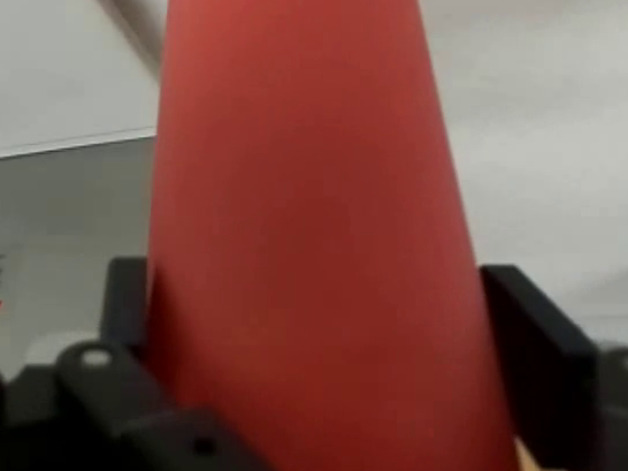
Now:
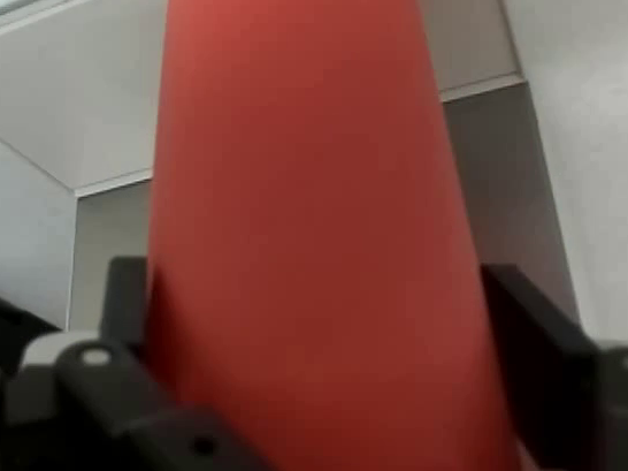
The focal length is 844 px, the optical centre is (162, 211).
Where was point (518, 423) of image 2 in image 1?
on the gripper
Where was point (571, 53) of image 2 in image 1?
hidden
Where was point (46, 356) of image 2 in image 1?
on the gripper
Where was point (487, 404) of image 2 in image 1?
on the gripper
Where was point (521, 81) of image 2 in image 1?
hidden
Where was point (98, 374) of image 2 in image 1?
on the gripper
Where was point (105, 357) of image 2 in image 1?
on the gripper
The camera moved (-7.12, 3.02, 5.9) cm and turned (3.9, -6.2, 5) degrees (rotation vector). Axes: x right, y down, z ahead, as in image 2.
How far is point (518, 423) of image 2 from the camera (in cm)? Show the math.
Same point in image 1: it moves with the camera, so can't triangulate
Depth ≈ 14.3 cm
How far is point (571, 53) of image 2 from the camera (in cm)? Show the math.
Same point in image 1: hidden, so can't triangulate
Depth ≈ 29.4 cm
